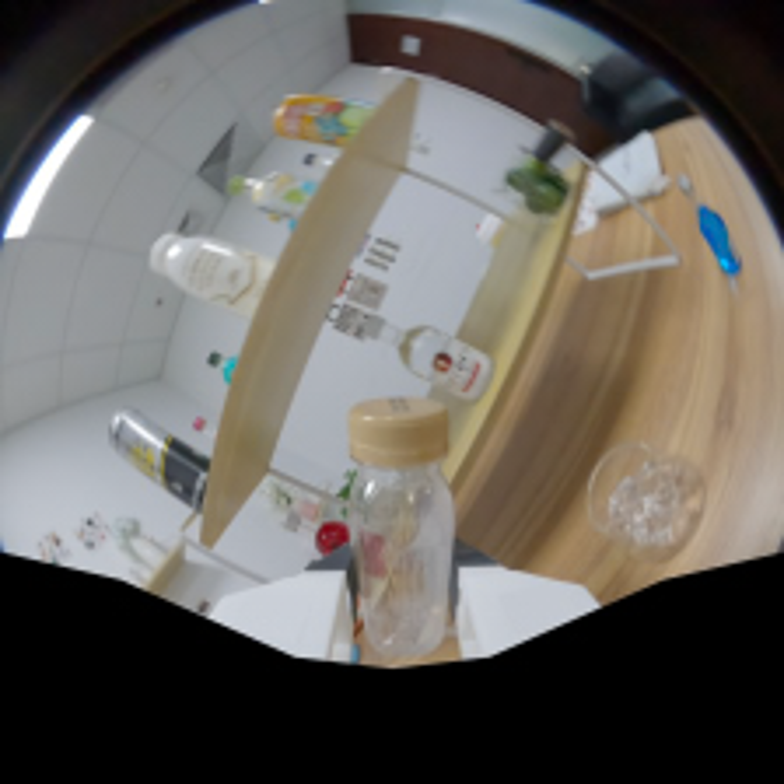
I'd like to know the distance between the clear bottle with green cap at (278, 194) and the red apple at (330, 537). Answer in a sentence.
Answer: That's roughly 28.5 centimetres.
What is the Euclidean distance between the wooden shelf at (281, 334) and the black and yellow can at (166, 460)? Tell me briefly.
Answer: ~16.2 centimetres
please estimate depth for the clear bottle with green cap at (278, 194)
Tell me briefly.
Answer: Roughly 18.4 centimetres.
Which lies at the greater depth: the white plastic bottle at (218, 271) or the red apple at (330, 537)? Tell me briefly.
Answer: the red apple
